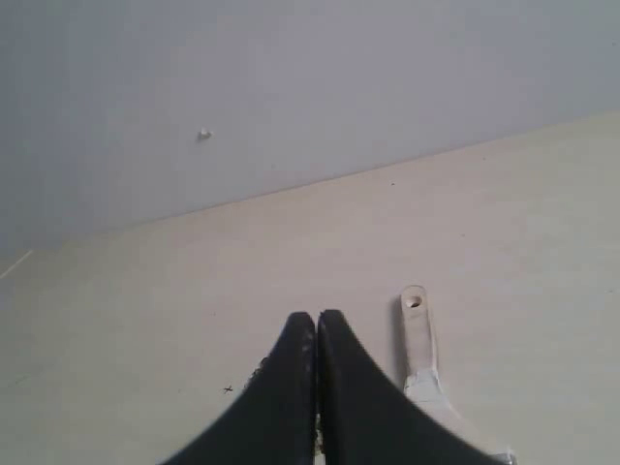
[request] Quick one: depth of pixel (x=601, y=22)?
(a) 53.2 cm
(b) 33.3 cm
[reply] (a) 53.2 cm
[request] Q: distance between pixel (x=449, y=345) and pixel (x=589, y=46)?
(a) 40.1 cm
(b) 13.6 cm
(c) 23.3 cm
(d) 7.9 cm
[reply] (a) 40.1 cm
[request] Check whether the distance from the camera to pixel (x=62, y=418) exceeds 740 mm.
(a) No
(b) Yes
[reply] (a) No
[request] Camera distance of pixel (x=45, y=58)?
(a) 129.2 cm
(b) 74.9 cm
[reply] (b) 74.9 cm
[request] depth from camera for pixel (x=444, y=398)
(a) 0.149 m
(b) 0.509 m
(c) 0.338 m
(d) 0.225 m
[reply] (c) 0.338 m
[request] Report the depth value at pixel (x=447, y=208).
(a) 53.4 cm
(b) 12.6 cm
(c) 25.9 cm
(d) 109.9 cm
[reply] (a) 53.4 cm
